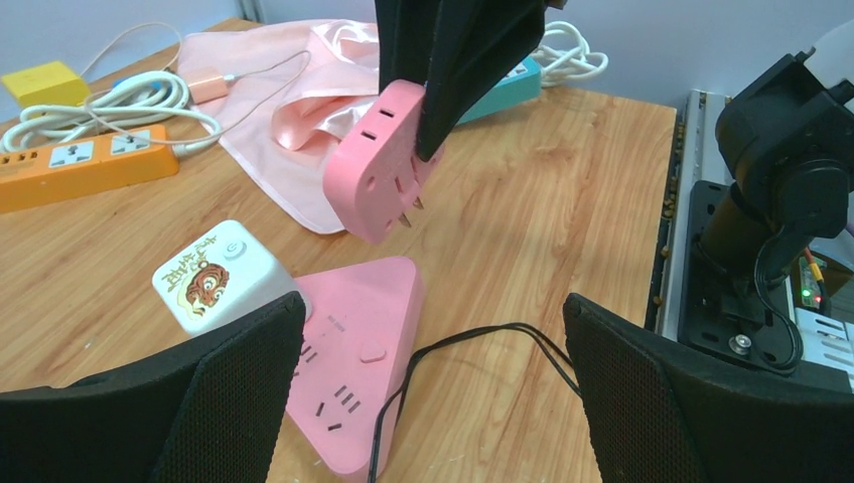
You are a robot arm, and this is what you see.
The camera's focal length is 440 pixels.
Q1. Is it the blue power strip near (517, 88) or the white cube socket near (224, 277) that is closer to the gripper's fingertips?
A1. the white cube socket

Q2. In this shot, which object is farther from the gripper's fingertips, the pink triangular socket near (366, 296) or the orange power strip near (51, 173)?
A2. the orange power strip

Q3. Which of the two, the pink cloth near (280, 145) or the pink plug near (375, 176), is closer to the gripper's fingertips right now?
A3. the pink plug

